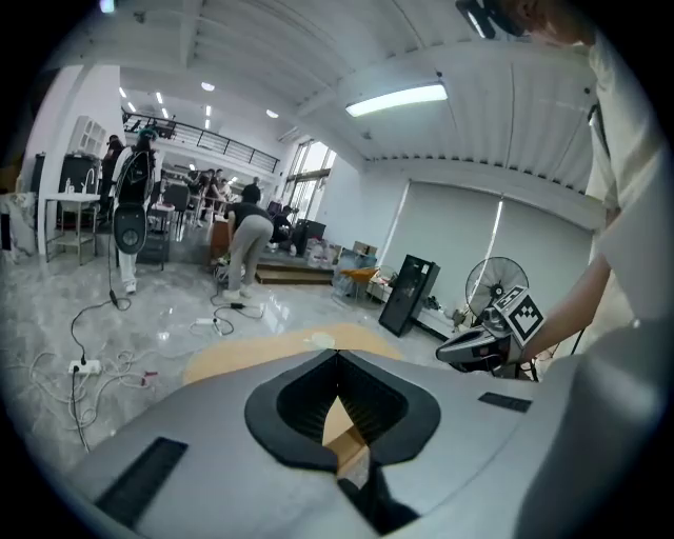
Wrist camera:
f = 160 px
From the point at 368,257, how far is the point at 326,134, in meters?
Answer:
about 2.571 m
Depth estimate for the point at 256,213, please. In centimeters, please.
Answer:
about 136.0 cm
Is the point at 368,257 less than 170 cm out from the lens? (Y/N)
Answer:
N
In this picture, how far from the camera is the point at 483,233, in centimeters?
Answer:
about 207.5 cm
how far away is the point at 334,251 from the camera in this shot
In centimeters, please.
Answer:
about 382.4 cm
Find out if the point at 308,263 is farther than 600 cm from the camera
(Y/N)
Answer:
N
